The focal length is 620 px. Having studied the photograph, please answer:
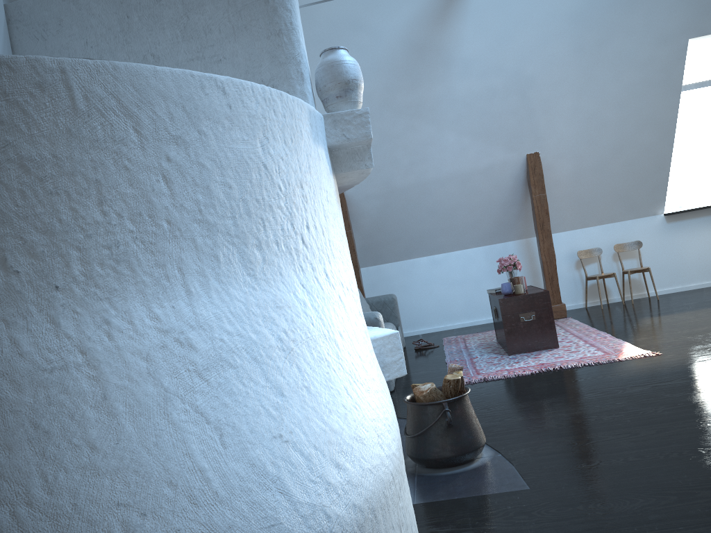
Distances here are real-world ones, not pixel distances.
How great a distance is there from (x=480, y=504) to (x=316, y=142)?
4.90ft

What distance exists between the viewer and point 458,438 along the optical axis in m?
2.77

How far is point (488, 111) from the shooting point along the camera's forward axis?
644cm

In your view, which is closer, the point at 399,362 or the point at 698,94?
the point at 399,362

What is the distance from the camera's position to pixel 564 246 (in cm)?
752

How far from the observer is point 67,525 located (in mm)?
1159

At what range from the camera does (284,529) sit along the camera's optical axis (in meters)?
1.27

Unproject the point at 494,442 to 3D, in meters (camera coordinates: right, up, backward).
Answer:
(0.68, -0.87, -3.03)

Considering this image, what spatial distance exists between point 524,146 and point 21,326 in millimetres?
6131

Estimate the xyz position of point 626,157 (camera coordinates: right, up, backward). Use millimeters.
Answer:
(3016, 1216, -6849)

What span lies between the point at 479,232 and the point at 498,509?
18.0 ft

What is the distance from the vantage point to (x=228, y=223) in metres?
1.74

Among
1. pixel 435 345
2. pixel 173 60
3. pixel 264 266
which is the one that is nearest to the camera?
pixel 264 266

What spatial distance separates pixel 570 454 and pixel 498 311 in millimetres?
2791

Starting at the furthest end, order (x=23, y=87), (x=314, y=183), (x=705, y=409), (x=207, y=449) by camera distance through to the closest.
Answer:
(x=705, y=409), (x=314, y=183), (x=23, y=87), (x=207, y=449)

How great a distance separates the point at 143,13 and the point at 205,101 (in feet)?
3.40

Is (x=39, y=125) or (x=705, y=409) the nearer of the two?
(x=39, y=125)

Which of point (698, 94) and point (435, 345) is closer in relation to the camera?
point (435, 345)

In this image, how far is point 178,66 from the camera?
2.48 metres

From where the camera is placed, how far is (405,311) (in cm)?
777

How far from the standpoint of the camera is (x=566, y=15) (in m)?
5.81

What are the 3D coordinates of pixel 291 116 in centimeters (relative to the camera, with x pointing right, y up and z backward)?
(-22, 51, -209)

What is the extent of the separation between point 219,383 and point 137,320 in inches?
9.7
